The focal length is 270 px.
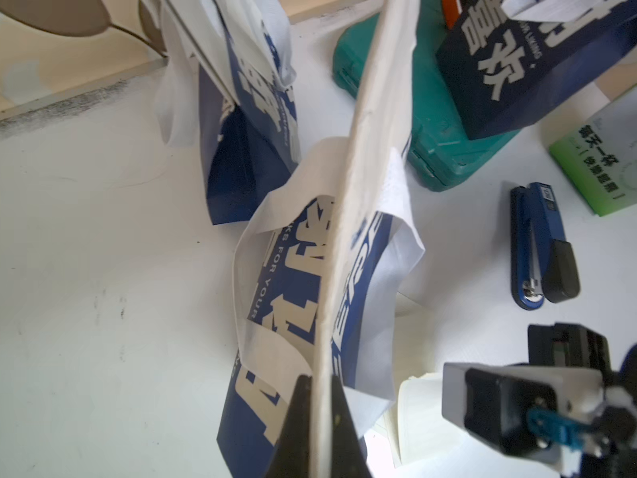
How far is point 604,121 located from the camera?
1.105ft

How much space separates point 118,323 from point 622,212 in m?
0.686

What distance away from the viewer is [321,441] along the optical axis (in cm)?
6.7

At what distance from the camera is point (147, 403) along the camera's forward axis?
0.268m

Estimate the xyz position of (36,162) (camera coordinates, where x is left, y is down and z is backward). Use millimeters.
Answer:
(335, -85, -316)

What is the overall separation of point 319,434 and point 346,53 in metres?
0.391

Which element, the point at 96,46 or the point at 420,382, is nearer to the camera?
the point at 420,382

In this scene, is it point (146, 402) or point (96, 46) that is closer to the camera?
point (146, 402)

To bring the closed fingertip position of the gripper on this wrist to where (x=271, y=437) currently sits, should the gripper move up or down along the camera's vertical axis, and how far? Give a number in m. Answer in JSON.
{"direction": "down", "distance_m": 0.035}

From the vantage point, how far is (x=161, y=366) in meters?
0.277

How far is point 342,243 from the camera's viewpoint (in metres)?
0.096

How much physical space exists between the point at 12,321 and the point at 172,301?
0.155m

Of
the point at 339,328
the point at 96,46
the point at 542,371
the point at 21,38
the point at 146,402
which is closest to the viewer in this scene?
the point at 339,328

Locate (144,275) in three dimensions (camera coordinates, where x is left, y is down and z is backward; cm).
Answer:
(19.4, 3.8, -29.8)

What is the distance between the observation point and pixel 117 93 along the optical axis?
1.152ft

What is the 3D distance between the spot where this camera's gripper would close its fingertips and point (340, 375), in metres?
0.029

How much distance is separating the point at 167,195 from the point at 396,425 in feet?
1.181

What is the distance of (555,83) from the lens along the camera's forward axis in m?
0.246

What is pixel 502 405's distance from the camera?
0.135 meters

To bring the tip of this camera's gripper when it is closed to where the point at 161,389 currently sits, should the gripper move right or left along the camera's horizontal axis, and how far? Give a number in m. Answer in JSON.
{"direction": "left", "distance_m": 0.161}

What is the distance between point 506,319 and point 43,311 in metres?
0.525

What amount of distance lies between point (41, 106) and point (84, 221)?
0.531 feet

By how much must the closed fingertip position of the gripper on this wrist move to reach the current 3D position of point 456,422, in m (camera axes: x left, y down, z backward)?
(-0.083, 0.054, -0.066)

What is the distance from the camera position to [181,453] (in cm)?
26.1

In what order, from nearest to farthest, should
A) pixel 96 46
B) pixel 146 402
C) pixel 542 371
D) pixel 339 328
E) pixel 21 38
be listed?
pixel 339 328 < pixel 542 371 < pixel 146 402 < pixel 21 38 < pixel 96 46

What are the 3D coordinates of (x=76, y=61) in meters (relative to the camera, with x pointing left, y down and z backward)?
(0.309, -0.212, -0.340)

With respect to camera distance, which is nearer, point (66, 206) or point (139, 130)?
point (66, 206)
